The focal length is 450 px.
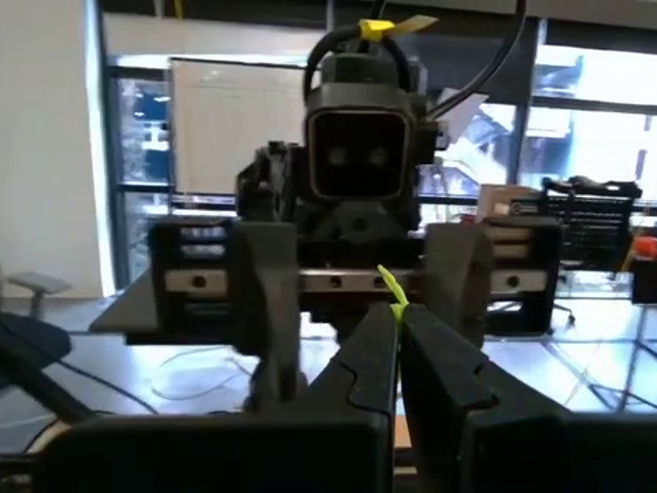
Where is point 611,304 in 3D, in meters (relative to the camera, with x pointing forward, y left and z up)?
(3.408, -2.280, -0.471)

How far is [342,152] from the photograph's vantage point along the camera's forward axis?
7.97 inches

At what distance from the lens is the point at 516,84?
3.559 metres

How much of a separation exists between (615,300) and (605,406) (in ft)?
4.703

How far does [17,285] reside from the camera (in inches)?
73.30

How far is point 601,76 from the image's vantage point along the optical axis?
11.743 ft

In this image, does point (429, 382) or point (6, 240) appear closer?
point (429, 382)

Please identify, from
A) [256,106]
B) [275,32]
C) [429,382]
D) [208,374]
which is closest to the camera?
[429,382]

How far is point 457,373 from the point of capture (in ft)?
0.225

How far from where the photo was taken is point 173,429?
0.036 meters

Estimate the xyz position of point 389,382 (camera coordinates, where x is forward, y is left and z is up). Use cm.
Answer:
(6.6, -0.9, -2.1)

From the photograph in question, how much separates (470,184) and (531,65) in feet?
3.555

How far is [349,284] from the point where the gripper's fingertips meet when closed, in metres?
0.090

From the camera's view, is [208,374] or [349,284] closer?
[349,284]

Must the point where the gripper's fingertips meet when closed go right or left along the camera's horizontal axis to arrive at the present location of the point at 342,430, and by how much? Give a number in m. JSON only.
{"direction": "left", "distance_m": 0.017}

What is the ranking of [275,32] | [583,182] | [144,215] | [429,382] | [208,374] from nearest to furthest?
[429,382]
[583,182]
[208,374]
[275,32]
[144,215]

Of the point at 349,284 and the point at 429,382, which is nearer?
the point at 429,382

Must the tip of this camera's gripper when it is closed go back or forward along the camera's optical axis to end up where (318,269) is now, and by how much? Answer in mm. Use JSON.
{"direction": "forward", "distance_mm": 97}

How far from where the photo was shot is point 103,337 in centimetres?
289.8

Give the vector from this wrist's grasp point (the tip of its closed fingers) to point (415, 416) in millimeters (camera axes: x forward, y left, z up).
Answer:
(-22, 1, -15)

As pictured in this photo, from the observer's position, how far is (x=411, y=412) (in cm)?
8.8

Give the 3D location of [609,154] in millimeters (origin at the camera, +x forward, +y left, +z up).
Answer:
(3689, -2456, 807)

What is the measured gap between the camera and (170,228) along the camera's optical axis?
0.196 metres

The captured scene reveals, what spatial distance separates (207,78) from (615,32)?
3282mm

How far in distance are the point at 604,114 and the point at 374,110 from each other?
4.301 meters

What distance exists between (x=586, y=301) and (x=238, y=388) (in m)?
2.757

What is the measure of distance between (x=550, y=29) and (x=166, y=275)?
13.636 ft
